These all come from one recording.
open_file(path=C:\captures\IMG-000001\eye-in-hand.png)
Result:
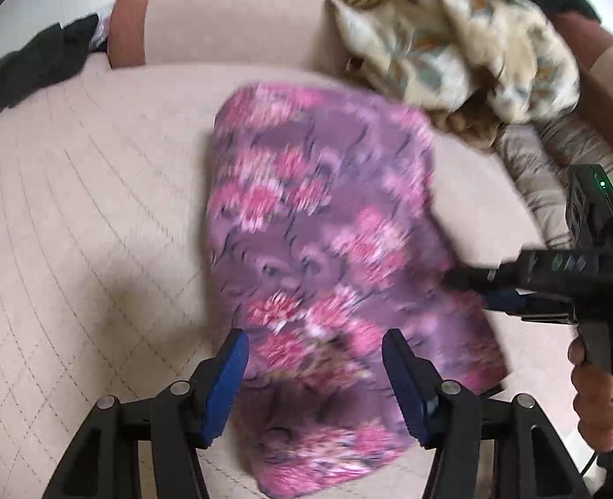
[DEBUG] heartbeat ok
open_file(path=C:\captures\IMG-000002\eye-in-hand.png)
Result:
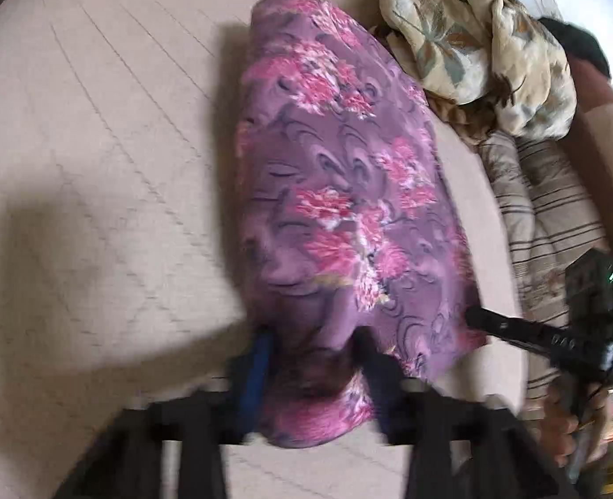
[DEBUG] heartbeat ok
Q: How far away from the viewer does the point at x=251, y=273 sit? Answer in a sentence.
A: From where the picture was taken, the point at x=251, y=273 is about 116 millimetres away.
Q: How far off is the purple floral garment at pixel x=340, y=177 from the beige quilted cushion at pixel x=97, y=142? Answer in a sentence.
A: From the beige quilted cushion at pixel x=97, y=142 to the purple floral garment at pixel x=340, y=177 it is 132 millimetres.
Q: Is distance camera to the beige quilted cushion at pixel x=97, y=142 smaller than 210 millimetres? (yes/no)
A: yes
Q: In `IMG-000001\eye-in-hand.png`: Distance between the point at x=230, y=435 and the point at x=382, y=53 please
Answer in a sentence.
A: Between the point at x=230, y=435 and the point at x=382, y=53, the distance is 470 millimetres.
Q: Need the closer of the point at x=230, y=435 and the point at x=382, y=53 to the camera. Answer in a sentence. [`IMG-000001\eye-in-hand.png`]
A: Of the point at x=230, y=435 and the point at x=382, y=53, the one in front from the camera's view is the point at x=230, y=435.
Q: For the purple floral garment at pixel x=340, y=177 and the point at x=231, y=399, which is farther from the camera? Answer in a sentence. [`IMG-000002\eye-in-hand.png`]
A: From the camera's viewpoint, the farther of the purple floral garment at pixel x=340, y=177 and the point at x=231, y=399 is the purple floral garment at pixel x=340, y=177.
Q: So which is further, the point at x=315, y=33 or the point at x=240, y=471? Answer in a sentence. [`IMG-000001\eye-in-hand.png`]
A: Looking at the point at x=315, y=33 and the point at x=240, y=471, the one further back is the point at x=315, y=33.
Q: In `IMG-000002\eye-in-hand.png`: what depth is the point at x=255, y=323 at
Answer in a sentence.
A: The point at x=255, y=323 is at a depth of 118 millimetres.
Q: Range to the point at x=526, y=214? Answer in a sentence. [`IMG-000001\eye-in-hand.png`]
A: Seen from the camera, the point at x=526, y=214 lies at a depth of 355 millimetres.
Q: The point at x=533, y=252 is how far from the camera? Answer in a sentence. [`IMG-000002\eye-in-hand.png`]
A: Relative to the camera, the point at x=533, y=252 sits at a depth of 398 millimetres.
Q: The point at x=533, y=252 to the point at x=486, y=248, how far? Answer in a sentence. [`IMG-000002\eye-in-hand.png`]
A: Going straight from the point at x=533, y=252 to the point at x=486, y=248 covers 185 millimetres.
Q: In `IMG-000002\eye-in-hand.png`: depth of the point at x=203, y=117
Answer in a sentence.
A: The range from the camera to the point at x=203, y=117 is 146 millimetres.
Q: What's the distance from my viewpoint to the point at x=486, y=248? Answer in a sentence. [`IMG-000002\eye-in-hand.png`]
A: From the lens, the point at x=486, y=248 is about 343 millimetres away.
